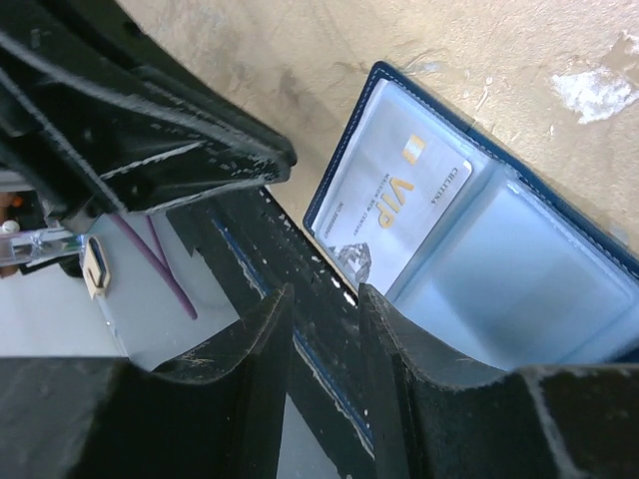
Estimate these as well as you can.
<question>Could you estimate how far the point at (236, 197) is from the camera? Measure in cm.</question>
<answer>I'd estimate 30.0 centimetres.</answer>
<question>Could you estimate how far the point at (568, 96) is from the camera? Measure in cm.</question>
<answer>I'd estimate 12.8 centimetres.</answer>
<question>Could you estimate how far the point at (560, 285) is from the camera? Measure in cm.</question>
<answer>I'd estimate 12.6 centimetres.</answer>
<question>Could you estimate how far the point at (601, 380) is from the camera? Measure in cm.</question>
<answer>I'd estimate 3.3 centimetres.</answer>
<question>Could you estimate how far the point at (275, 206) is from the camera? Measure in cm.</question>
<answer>I'd estimate 26.6 centimetres.</answer>
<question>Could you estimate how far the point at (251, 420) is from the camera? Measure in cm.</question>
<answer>I'd estimate 7.6 centimetres.</answer>
